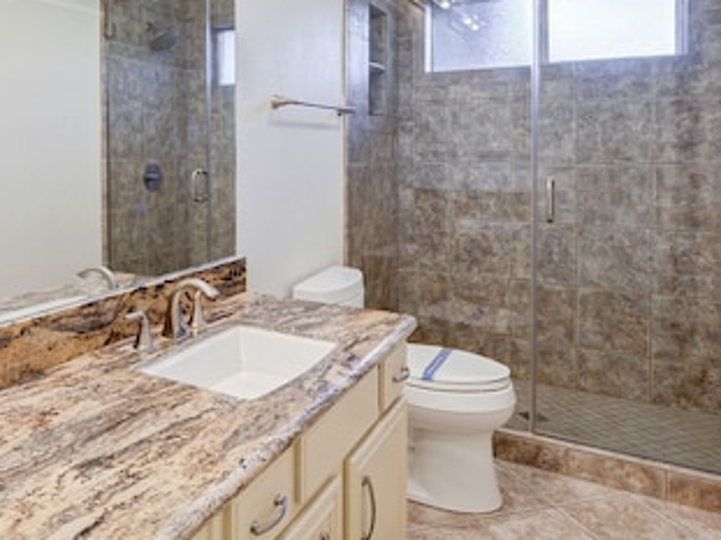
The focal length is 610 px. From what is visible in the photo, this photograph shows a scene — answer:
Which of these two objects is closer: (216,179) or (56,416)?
(56,416)

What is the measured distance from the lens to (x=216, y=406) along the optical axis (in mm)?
1158

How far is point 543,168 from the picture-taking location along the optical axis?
3.24m

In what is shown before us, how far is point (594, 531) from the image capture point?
2433mm

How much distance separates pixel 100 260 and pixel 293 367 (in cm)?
55

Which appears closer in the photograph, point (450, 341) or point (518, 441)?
point (518, 441)

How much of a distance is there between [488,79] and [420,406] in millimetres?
1788

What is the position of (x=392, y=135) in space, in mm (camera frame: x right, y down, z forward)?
(160, -759, 3429)

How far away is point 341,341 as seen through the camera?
159 cm

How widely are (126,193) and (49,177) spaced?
267 mm

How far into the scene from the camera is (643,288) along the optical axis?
329 centimetres

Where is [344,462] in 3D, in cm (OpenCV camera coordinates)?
(-5, 40, 141)

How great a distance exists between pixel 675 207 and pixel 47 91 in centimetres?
288

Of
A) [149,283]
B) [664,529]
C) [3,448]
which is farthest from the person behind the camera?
[664,529]

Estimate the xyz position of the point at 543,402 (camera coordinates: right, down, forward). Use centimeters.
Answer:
(82, 59, 323)

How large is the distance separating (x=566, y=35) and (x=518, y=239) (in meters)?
1.04

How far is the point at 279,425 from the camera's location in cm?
110

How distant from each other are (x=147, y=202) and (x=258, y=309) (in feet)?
1.56

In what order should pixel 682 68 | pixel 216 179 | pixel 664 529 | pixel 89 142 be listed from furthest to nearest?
pixel 682 68
pixel 664 529
pixel 216 179
pixel 89 142

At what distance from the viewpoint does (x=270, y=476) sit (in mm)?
1062

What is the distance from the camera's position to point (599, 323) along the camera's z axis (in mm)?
3378

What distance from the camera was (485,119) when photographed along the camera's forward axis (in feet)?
10.9
